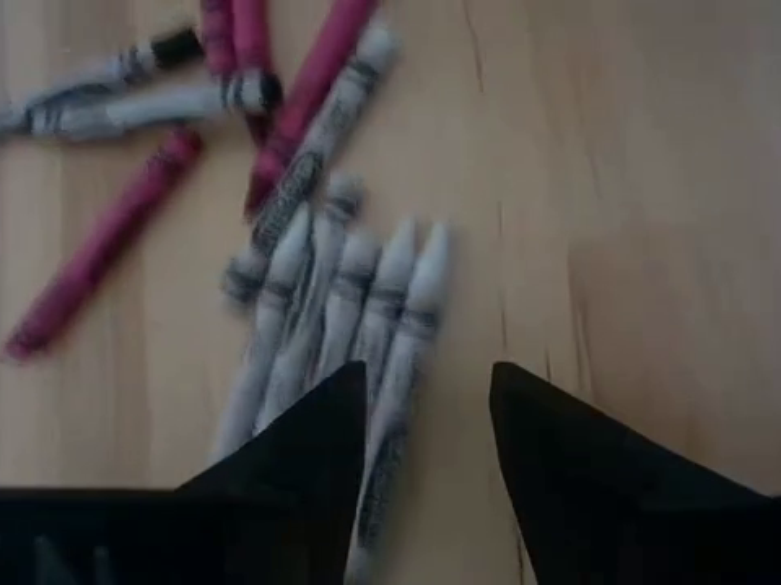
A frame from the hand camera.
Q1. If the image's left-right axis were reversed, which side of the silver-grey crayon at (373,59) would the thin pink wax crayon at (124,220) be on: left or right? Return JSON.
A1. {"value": "right"}

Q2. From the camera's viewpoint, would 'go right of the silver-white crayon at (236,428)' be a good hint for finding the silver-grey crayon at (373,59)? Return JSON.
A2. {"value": "yes"}

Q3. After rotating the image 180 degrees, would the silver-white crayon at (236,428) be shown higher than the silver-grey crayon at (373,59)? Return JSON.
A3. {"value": "yes"}

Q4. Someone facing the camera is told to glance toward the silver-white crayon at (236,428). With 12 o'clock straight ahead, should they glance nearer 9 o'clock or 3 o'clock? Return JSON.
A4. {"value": "3 o'clock"}

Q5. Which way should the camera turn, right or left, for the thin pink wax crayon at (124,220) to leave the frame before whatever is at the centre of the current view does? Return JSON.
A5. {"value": "right"}

